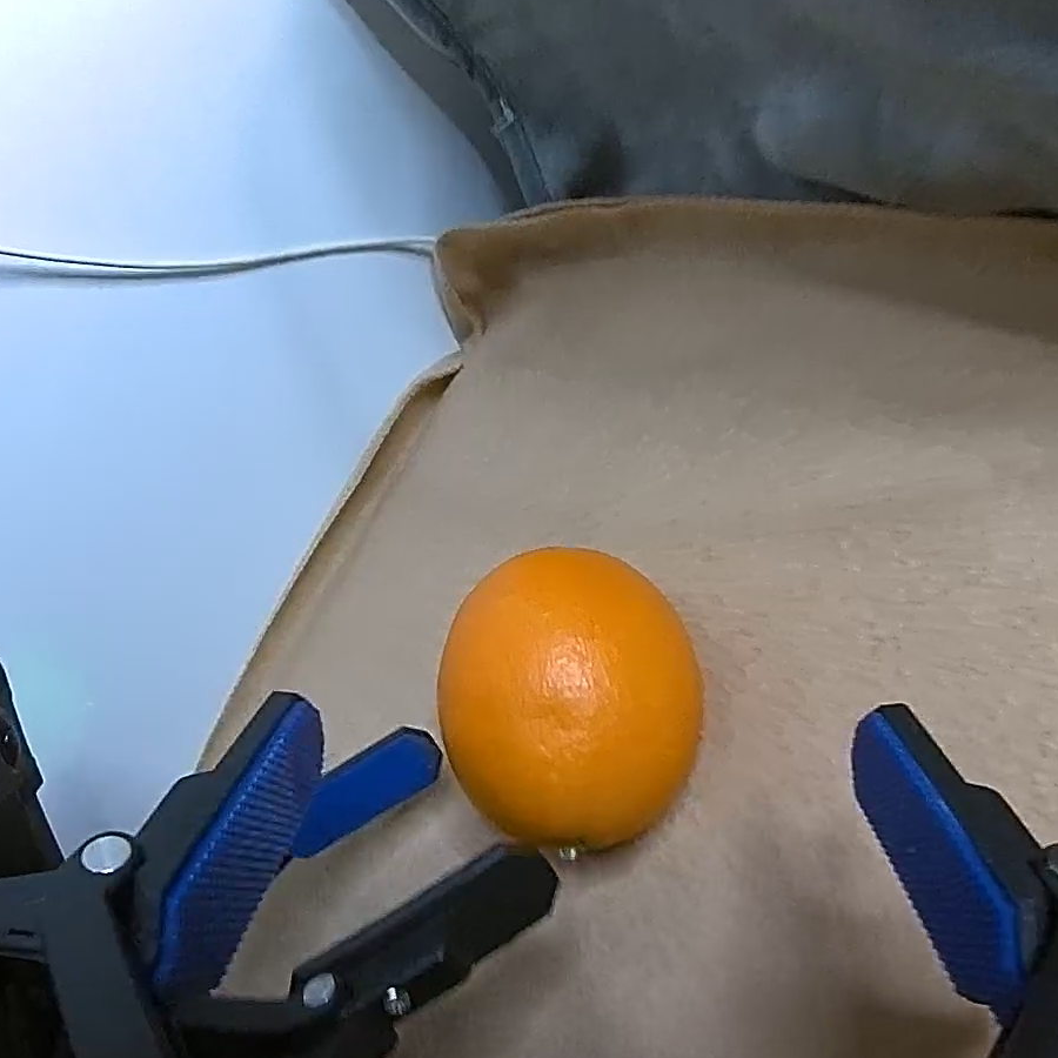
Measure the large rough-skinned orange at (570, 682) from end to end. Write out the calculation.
Actual size ≈ 6.9 cm
Edges: (562, 846), (578, 549)
Apparent size = √((578 - 562)² + (846 - 549)²) = 297 px
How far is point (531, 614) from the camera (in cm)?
15.8
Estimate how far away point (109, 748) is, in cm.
26.6
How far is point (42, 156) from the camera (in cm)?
18.6
